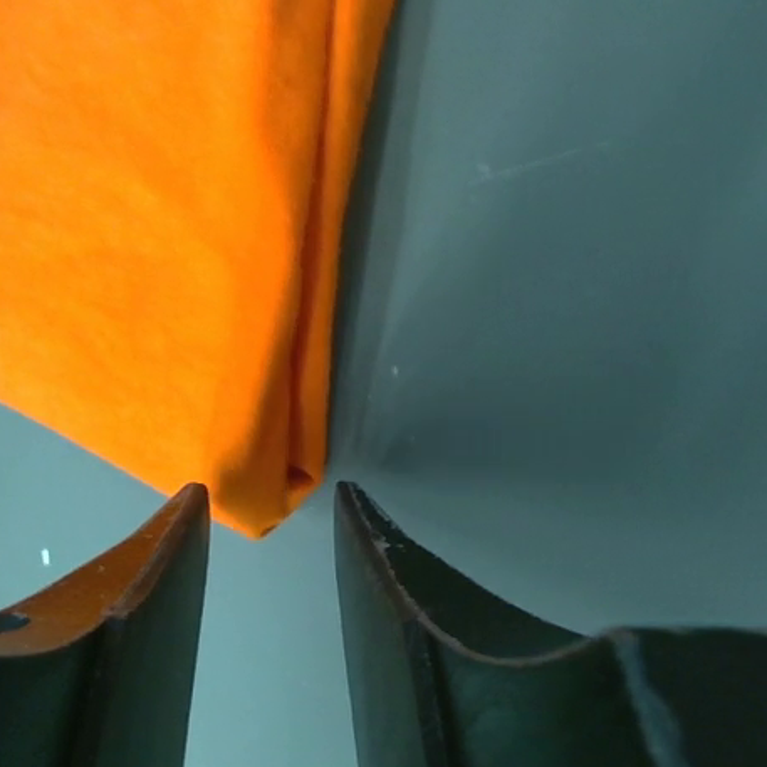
What lateral correction lines the TCP up with the orange cloth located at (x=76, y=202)? No need to be exact. My estimate is 0.05 m left.
In the approach direction, what's the distance between the fingertips and the orange cloth? No need to be exact. The orange cloth is 0.06 m ahead.
